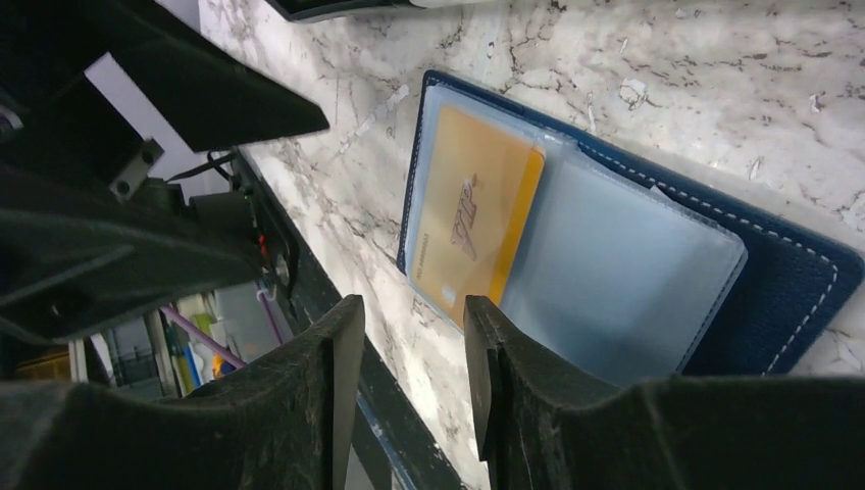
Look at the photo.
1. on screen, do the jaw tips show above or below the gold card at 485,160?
Below.
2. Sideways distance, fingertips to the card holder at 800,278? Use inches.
3.4 inches right.
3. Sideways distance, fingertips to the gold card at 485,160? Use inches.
1.0 inches right.
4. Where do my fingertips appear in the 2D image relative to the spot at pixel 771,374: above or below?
Above.
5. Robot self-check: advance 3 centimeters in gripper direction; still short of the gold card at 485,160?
Yep.
